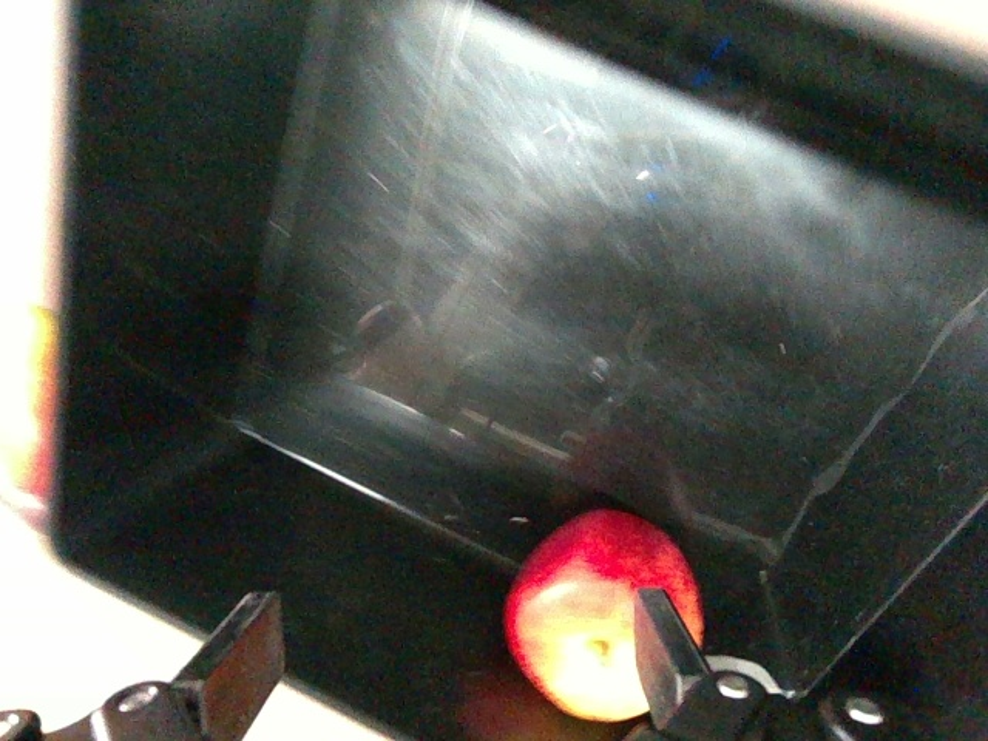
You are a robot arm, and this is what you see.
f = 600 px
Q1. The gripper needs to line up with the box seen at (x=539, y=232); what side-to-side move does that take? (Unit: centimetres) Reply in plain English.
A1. 2.6 cm right.

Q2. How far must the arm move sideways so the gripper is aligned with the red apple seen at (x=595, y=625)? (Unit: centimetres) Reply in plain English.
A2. Best guess: 4.8 cm right.

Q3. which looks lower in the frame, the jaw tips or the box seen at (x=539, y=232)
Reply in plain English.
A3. In the frame, the jaw tips appear lower than the box seen at (x=539, y=232).

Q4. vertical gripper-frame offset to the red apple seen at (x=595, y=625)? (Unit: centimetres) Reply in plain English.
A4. Offset is 4.1 cm down.

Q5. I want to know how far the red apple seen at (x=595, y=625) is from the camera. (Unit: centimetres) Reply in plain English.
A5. Maybe 23.4 cm.

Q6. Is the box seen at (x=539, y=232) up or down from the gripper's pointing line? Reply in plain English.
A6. Go up.

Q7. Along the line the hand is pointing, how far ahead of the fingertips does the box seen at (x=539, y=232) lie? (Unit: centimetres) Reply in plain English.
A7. Estimated 8.0 cm.

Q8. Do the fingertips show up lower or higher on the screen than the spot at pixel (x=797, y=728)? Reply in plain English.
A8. The fingertips are higher in the photo.

